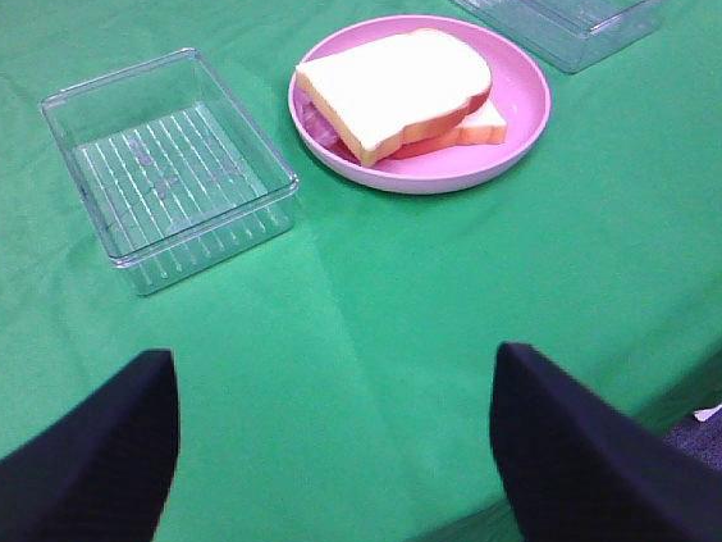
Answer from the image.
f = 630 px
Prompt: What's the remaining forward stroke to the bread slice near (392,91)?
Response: Approximately 38.9 centimetres.

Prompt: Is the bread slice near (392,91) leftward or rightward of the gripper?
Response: Right, as far as I can tell.

